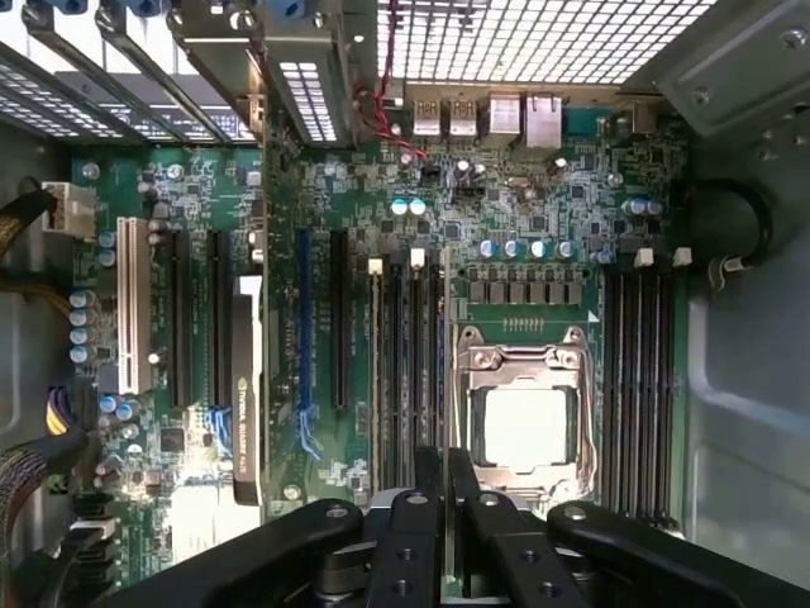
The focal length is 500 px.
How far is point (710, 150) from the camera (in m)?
0.249
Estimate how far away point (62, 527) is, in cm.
24.4
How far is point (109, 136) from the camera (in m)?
0.236
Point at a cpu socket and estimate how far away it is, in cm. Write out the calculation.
Pixel: (524, 412)
Edge pixels: (523, 344), (528, 496)
Span in the image = √((528 − 523)² + (496 − 344)²) = 152 px
True span ≈ 8.0 cm
Depth = focal length × true span ÷ span in the image = 500 × 8.0 ÷ 152 = 26.3 cm
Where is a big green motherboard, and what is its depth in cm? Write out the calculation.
Pixel: (327, 285)
Edge pixels: (78, 371), (684, 306)
Span in the image = √((684 − 78)² + (371 − 306)²) = 609 px
True span ≈ 31.9 cm
Depth = focal length × true span ÷ span in the image = 500 × 31.9 ÷ 609 = 26.2 cm
